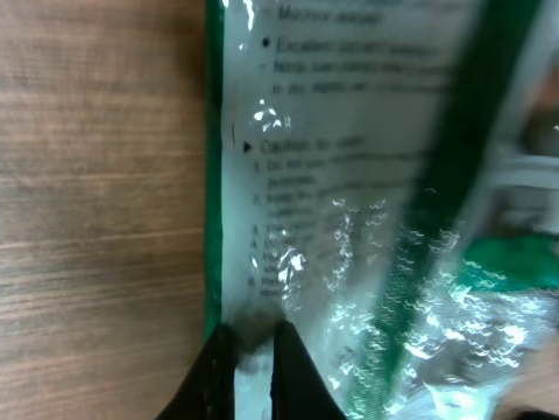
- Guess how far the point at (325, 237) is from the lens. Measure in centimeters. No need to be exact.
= 9
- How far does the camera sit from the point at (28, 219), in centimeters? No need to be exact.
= 8
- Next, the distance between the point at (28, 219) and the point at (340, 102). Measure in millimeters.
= 70
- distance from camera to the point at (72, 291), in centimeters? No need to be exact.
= 9
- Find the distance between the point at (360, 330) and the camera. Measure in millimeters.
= 113
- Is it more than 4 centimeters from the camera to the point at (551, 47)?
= yes
